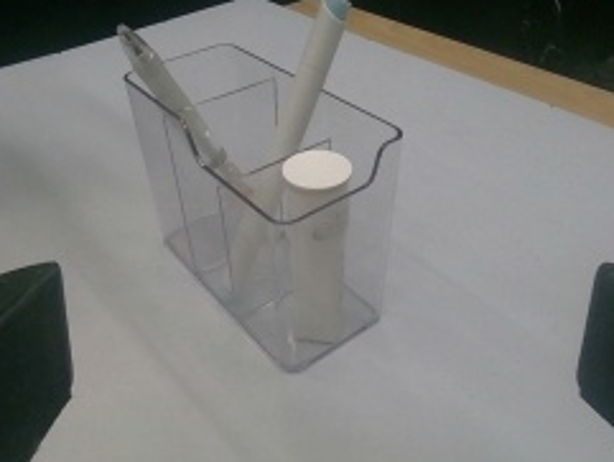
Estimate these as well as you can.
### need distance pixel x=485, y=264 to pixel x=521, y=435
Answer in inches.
~4.1 in.

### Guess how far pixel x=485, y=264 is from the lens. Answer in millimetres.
~308 mm.

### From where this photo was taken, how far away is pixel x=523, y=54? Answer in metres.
~1.750 m.

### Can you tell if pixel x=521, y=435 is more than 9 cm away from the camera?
Yes.

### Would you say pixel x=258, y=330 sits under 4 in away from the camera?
No.

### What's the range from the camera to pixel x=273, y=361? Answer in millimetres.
~252 mm.

